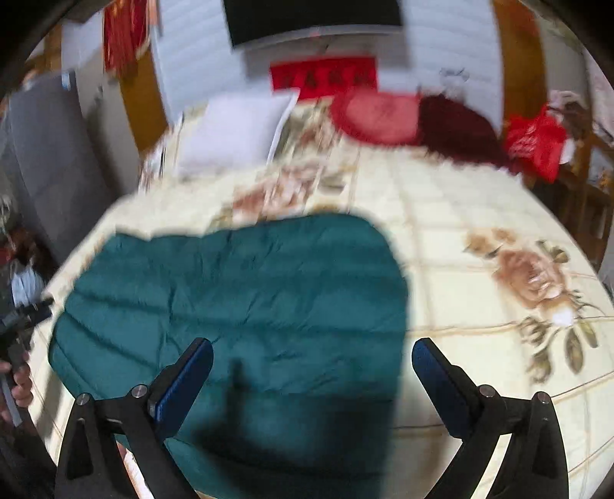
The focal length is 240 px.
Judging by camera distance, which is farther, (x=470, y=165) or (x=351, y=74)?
(x=351, y=74)

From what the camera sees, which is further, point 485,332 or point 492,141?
point 492,141

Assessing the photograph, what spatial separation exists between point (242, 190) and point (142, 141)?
1196mm

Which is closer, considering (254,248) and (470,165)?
(254,248)

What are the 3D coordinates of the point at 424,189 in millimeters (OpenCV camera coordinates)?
(241, -175, 432)

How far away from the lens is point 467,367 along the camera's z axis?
0.557ft

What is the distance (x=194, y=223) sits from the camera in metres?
0.45

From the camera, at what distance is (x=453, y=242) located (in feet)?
0.98

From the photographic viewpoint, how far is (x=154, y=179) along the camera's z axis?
0.84m

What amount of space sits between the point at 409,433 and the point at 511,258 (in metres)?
0.29

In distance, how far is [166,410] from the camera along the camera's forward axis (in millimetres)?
60

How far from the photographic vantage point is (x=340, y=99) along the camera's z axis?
82.8cm

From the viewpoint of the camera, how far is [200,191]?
1.966ft

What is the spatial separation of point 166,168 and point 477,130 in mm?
1400

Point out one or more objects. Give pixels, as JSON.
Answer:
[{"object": "grey wardrobe", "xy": [50, 153]}]

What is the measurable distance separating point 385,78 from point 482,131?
1.657 feet

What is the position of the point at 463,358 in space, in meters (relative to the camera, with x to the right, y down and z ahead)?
(0.145, 0.080, 0.178)

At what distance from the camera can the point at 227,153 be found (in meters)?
0.70
